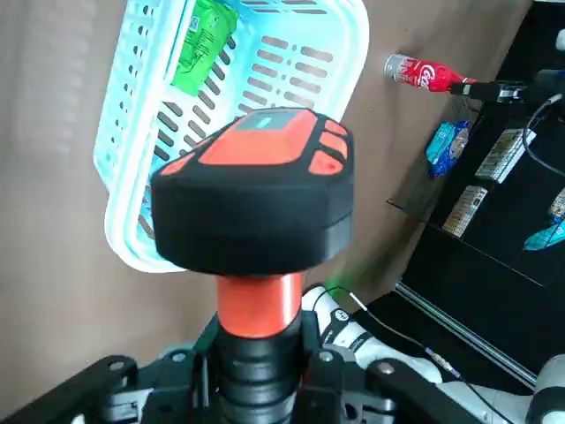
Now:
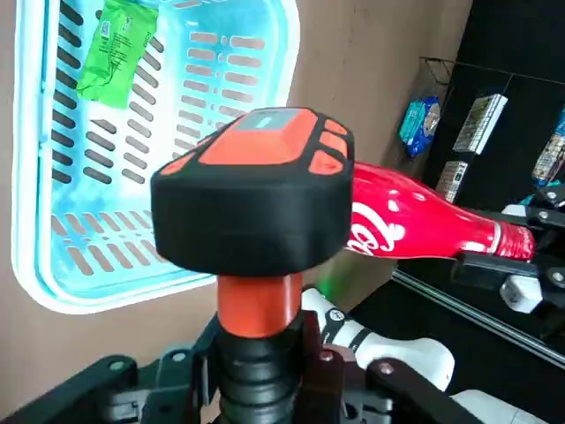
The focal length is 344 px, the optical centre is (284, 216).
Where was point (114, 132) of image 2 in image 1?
[180, 115]
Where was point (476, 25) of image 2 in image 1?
[516, 58]
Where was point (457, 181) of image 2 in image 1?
[475, 206]
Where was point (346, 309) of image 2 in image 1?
[350, 311]
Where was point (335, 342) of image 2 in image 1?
[337, 342]
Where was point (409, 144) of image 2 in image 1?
[433, 163]
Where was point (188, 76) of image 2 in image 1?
[253, 74]
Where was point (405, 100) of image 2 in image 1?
[437, 121]
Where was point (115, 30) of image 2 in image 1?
[203, 26]
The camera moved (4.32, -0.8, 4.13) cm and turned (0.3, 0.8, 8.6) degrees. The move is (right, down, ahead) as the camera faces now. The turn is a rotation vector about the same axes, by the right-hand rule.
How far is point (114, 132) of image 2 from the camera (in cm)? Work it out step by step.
Match in image 1: (180, 115)
Lens distortion: small
Corrected for the turn = (180, 115) rotated by (-0.3, -0.8, -8.6) degrees = (161, 134)
Parallax in x = 161 - 114 = 47 px
Pixels from centre = 161 - 284 = -123 px
Depth = (focal length × move right - pixels from centre × move ahead) / parallax = (344 × 4.32 - (-123) × 4.13) / 47 = (1486.08 - (-507.99)) / 47 = 1994.07 / 47 = 42.4 cm
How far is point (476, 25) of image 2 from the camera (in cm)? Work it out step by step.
Match in image 1: (516, 58)
Lens distortion: small
Corrected for the turn = (516, 58) rotated by (-0.3, -0.8, -8.6) degrees = (483, 29)
Parallax in x = 483 - 476 = 7 px, too small to triangulate
Depth by eye ≈ 100.6 cm
